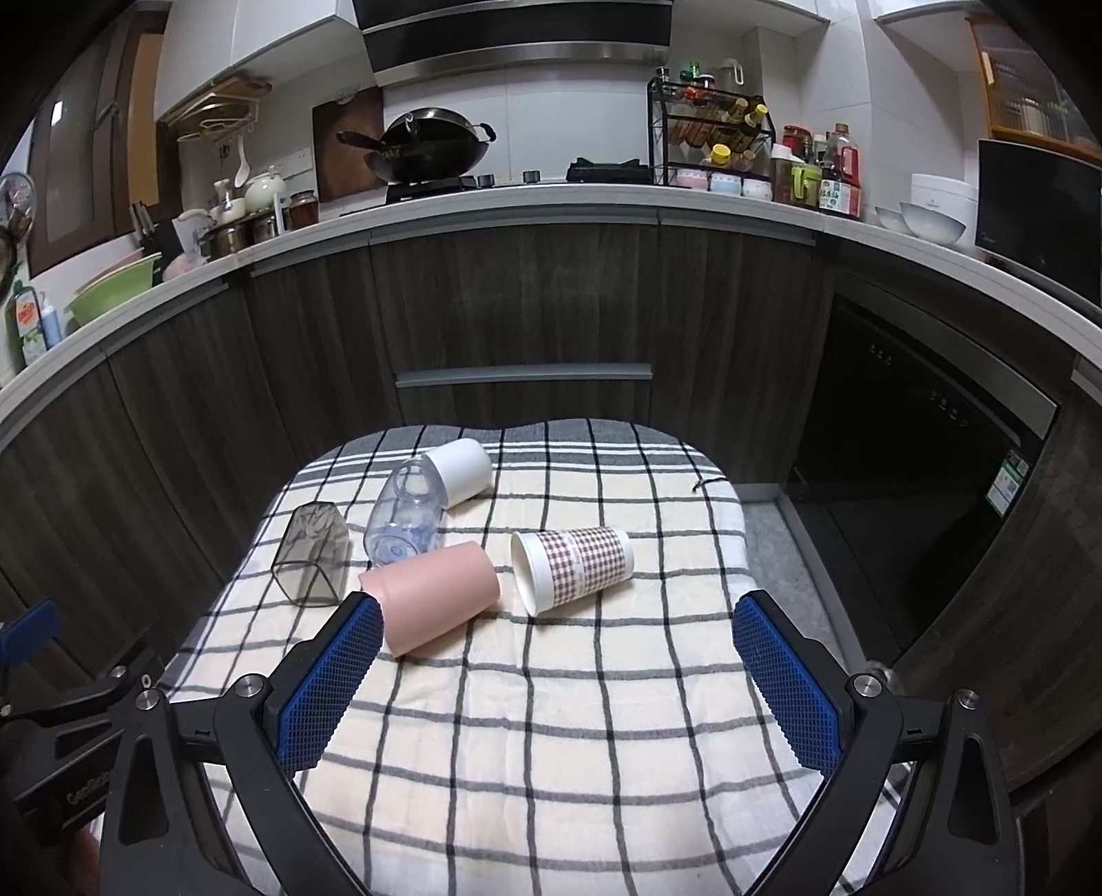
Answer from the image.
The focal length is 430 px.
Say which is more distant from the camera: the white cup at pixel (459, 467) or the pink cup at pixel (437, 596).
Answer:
The white cup, it's more distant.
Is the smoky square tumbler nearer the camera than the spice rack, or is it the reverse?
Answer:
the smoky square tumbler
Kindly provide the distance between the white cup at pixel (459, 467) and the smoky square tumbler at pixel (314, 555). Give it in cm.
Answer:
About 17.6 cm.
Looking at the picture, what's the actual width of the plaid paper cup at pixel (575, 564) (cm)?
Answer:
Maybe 5.8 cm.
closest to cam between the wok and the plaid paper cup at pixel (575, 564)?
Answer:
The plaid paper cup is closer.
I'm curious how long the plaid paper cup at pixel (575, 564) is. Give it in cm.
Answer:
Best guess, 10.8 cm.
